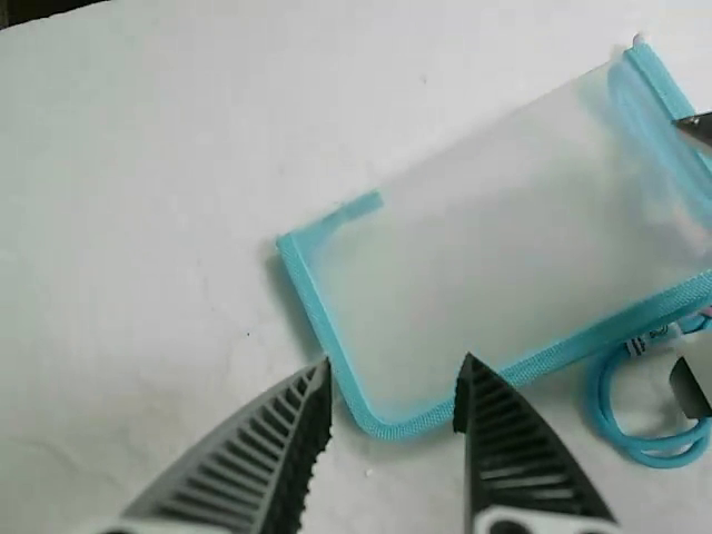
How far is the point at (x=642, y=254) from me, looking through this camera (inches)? 11 in
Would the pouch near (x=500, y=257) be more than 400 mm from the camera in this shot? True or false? false
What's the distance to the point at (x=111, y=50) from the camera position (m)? 0.34 m
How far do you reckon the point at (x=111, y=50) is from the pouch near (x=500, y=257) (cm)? 29 cm
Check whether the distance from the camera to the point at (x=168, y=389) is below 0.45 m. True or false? true
